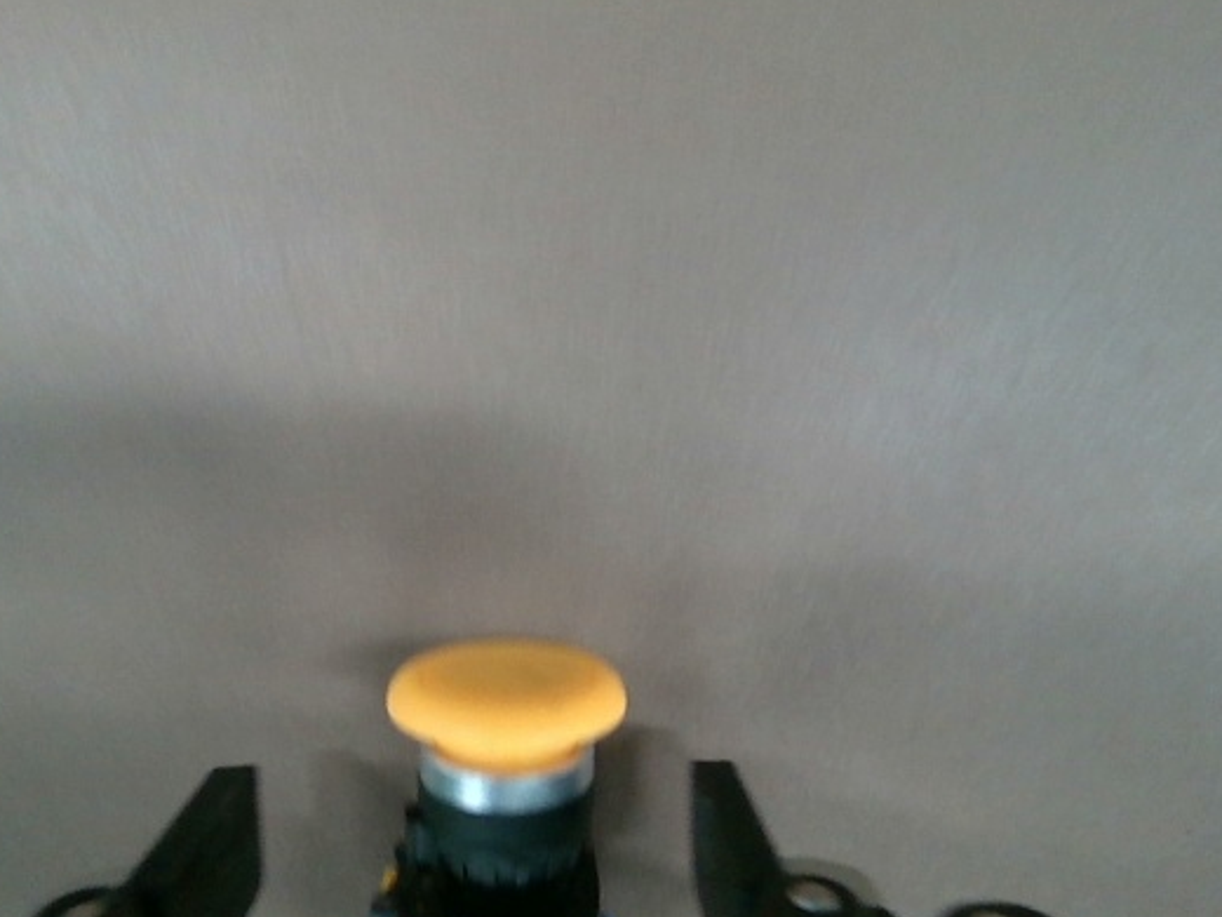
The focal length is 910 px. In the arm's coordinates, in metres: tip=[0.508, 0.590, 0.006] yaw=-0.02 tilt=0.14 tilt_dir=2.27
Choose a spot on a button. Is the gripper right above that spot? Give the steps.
Button: at (504, 697)
Going straight down, the gripper lands at: (474, 793)
Error right in the picture ≈ 0.008 m
Error up in the picture ≈ 0.022 m
Picture right, in the arm's axes = (cos(yaw), sin(yaw)) = (cos(-0.02), sin(-0.02)) = (1.000, -0.020)
Picture up, in the arm's axes = (-sin(yaw), cos(yaw)) = (0.020, 1.000)
Move = error right × picture right + error up × picture up = 0.008 × (1.000, -0.020) + 0.022 × (0.020, 1.000) = (0.008, 0.022) m
Target = tip + move = (0.508, 0.590) + (0.008, 0.022) = (0.516, 0.612) m
Distance to move = √(0.008² + 0.022²) = 0.023 m
Lined up (within 0.02 m)? 0.023 ≥ 0.02, so no
